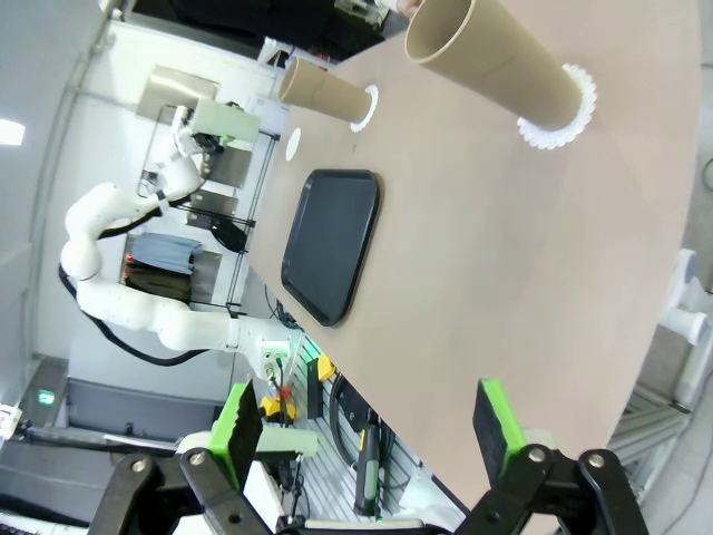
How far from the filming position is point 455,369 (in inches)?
16.05

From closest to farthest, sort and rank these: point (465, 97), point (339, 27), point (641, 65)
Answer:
point (641, 65) < point (465, 97) < point (339, 27)

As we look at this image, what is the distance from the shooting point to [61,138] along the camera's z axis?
3150 millimetres

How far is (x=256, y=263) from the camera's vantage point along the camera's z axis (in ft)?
3.75

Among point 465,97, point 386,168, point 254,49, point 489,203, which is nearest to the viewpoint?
point 489,203

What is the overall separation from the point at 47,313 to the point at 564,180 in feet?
16.31

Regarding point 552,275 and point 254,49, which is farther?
point 254,49

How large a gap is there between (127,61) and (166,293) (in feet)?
8.50

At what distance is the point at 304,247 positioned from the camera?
82.2 centimetres

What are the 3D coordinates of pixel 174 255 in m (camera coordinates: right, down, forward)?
(-1.996, -0.256, 4.055)

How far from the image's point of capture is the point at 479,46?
24.8 centimetres

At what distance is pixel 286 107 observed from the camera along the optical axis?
4.16 meters

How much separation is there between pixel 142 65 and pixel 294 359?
13.232ft

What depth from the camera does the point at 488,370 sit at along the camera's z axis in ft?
1.21

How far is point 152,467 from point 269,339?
1056 millimetres

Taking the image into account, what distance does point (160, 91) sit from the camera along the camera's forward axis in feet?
11.90

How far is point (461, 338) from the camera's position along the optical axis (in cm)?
41.0

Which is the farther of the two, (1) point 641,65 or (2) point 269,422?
(2) point 269,422

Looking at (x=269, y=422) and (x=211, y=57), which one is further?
(x=211, y=57)

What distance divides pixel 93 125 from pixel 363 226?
422.6 centimetres

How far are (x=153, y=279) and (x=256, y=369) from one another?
11.195 ft

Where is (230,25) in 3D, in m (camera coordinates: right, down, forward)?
(-0.821, -1.623, 2.125)

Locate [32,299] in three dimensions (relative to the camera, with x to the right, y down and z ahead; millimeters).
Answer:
(-3527, 214, 3343)
